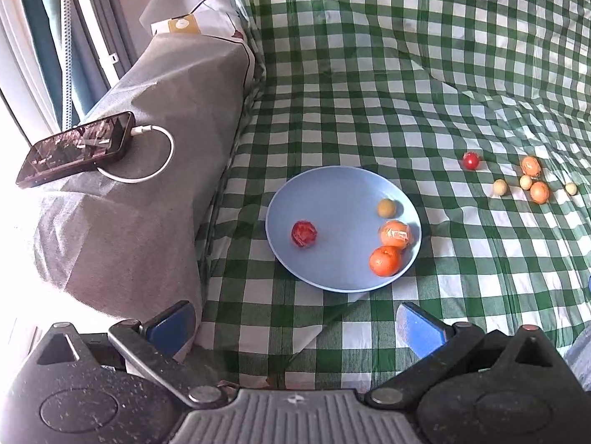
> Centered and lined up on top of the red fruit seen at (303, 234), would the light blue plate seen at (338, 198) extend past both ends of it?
yes
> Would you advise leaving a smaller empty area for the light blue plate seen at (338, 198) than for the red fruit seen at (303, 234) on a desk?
no
